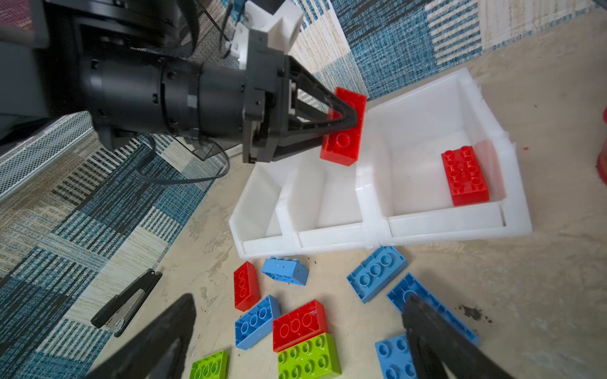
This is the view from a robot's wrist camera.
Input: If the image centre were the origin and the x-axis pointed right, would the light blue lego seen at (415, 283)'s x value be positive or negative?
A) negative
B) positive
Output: B) positive
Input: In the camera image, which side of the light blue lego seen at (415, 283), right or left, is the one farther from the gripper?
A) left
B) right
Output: B) right
